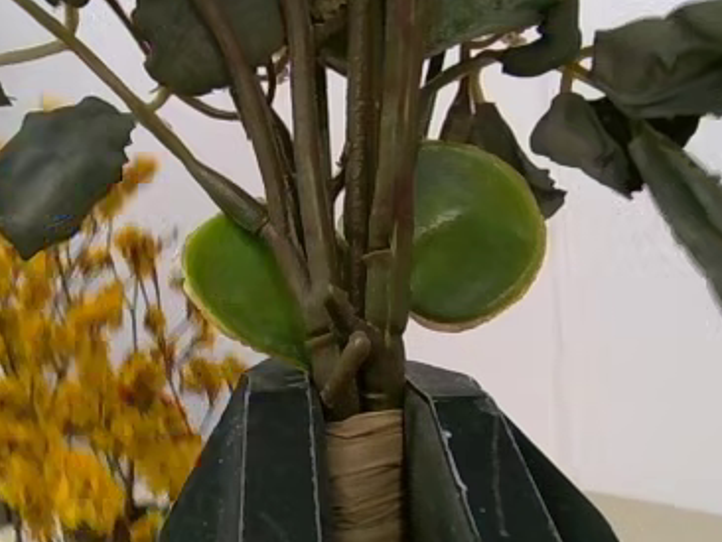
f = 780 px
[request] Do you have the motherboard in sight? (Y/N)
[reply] N.
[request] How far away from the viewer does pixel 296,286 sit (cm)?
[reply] It's about 9.5 cm away.
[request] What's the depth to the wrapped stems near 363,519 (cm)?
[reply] It's about 8.1 cm away.
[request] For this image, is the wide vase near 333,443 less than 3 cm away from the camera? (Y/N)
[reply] I can't see the wide vase here.
